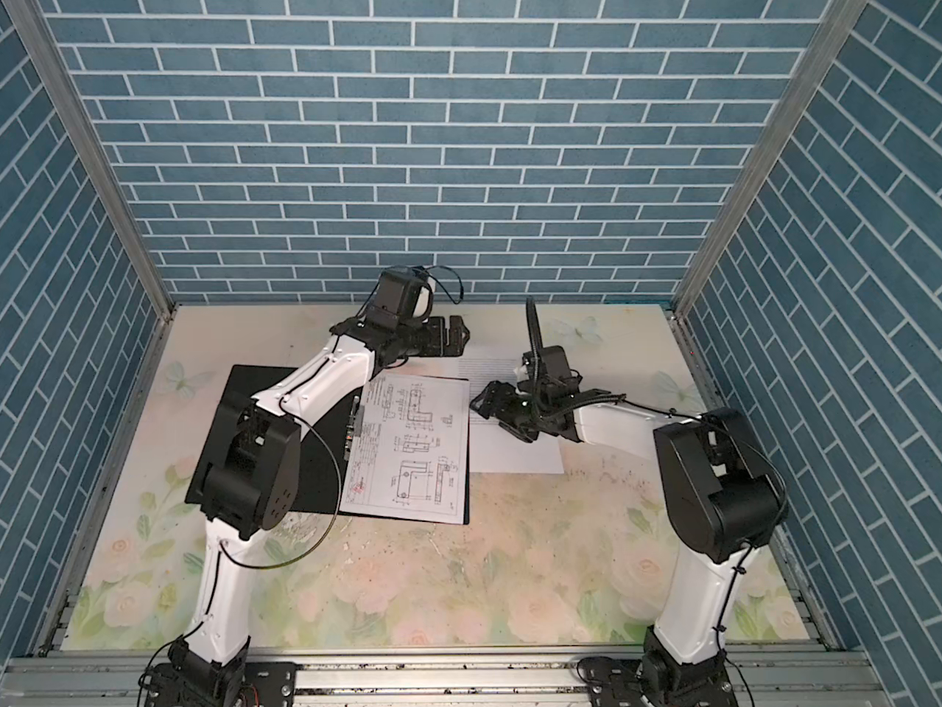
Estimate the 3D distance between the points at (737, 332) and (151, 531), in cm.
115.7
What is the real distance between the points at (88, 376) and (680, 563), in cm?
97.2
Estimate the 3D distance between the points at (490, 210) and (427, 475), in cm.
53.4
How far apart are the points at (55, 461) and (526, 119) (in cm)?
97.7
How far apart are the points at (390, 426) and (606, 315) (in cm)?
57.8
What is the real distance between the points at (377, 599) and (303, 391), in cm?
41.4
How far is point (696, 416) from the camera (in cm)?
57.7
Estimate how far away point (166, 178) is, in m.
1.035
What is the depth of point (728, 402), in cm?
112.6
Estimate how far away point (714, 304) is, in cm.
116.6
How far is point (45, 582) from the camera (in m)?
0.854
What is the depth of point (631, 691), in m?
0.748
